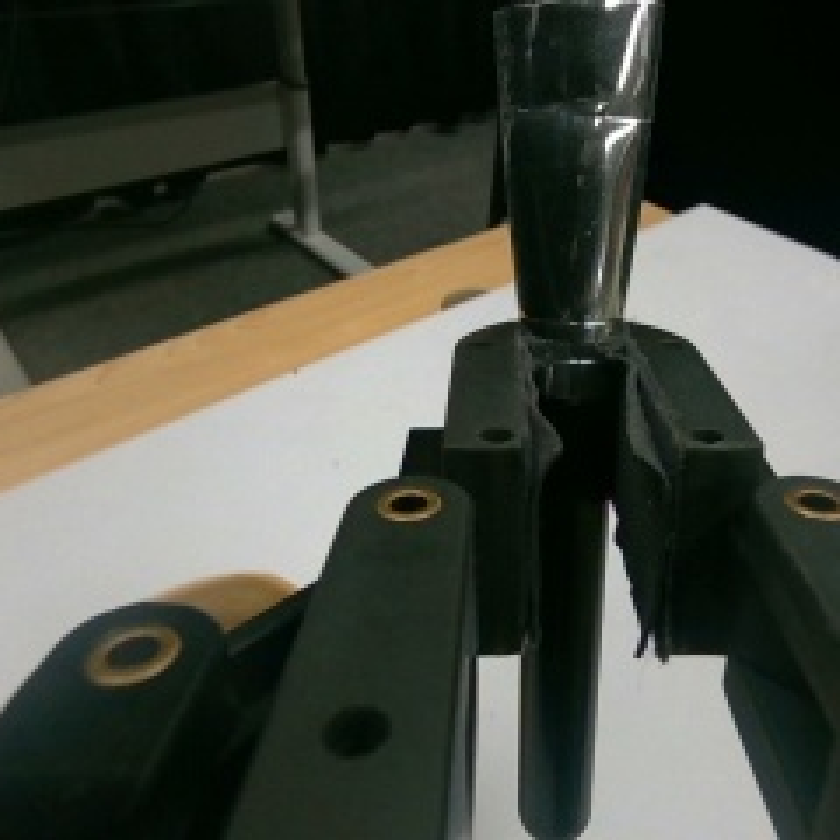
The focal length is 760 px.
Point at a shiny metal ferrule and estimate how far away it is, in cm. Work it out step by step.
Location: (575, 43)
Endpoints: (505, 173), (642, 173)
Apparent size = 642 - 505 = 137 px
True size ~ 1.5 cm
Depth = focal length * true size / apparent size = 760 * 1.5 / 137 = 8.3 cm
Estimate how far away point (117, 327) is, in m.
1.601
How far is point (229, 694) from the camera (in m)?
0.062
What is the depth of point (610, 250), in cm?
8.5
